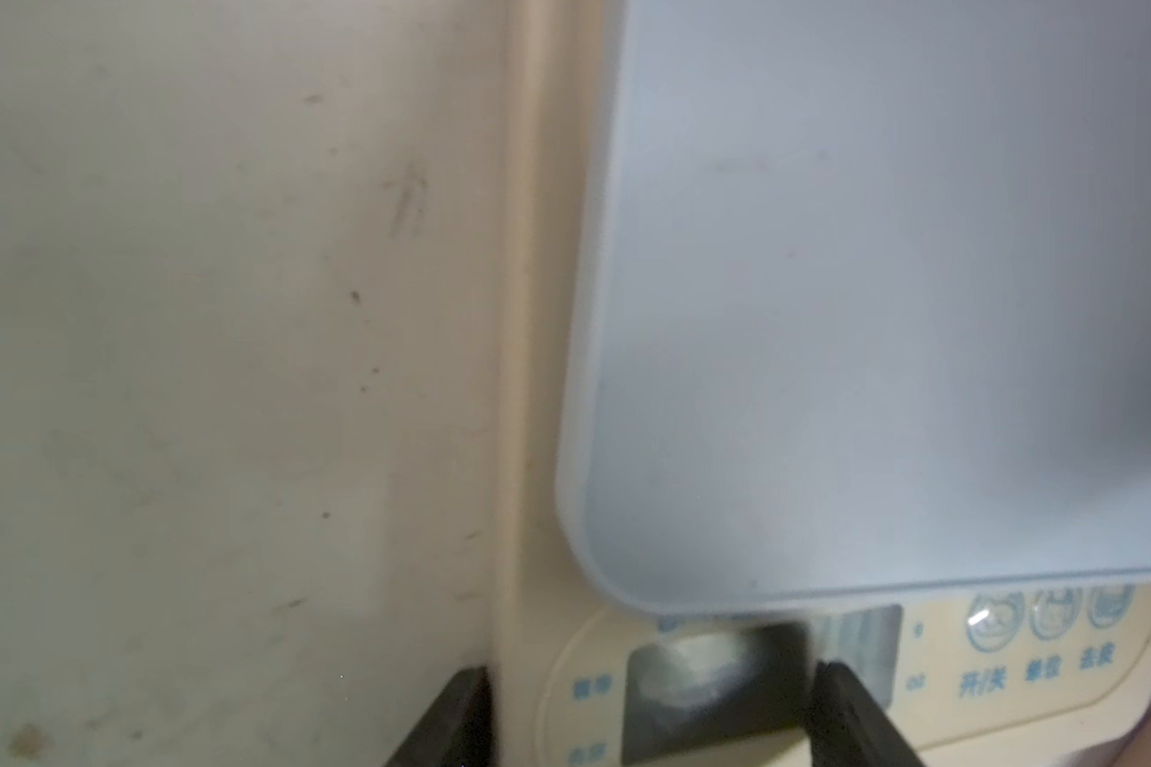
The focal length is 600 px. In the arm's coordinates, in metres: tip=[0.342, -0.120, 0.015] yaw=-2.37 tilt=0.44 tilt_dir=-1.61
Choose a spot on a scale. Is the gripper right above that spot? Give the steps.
Scale: at (652, 760)
Spot straight below the gripper: (657, 697)
Gap right in the picture ≈ -0.003 m
Gap up in the picture ≈ -0.004 m
Picture right, in the arm's axes = (cos(yaw), sin(yaw)) = (cos(-2.37), sin(-2.37)) = (-0.717, -0.697)
Picture up, in the arm's axes = (-sin(yaw), cos(yaw)) = (0.697, -0.717)
Move = gap right × picture right + gap up × picture up = -0.003 × (-0.717, -0.697) + (-0.004) × (0.697, -0.717) = (-0.001, 0.005) m
Target = tip + move = (0.342, -0.120) + (-0.001, 0.005) = (0.341, -0.115) m
Distance to move = √((-0.001)² + 0.005²) = 0.005 m
Lined up (within 0.02 m)? 0.005 < 0.02, so yes
